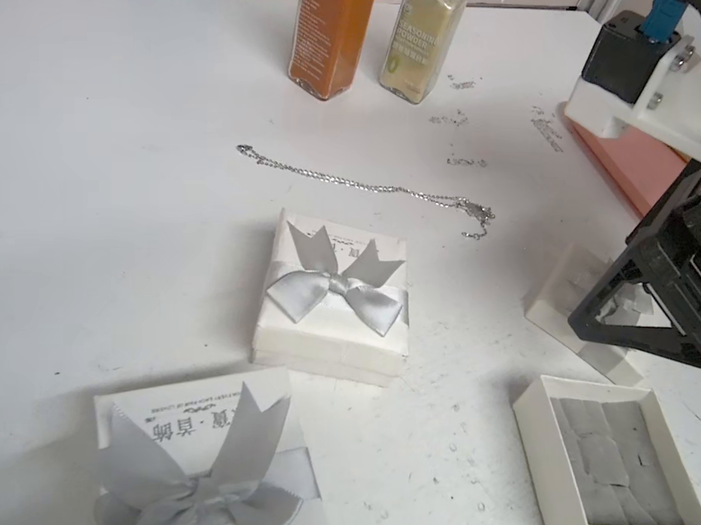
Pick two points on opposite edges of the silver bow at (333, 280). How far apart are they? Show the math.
Actual span ≈ 5.6 cm
Endpoints: (295, 270), (403, 301)
Apparent span = √((403 − 295)² + (301 − 270)²) = 112 px
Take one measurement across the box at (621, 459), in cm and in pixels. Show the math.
Actual span ≈ 7.8 cm
Endpoints: (532, 481), (675, 446)
Apparent span = √((675 − 532)² + (481 − 446)²) = 147 px
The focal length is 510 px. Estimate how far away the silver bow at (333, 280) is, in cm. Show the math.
Distance = focal length × actual span ÷ apparent span = 510 × 5.6 ÷ 112 = 25.5 cm
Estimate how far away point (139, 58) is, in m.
0.378
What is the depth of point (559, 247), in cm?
38.5
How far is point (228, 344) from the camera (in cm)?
25.8
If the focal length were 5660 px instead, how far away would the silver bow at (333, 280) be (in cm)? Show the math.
Distance = focal length × actual span ÷ apparent span = 5660 × 5.6 ÷ 112 = 283.0 cm
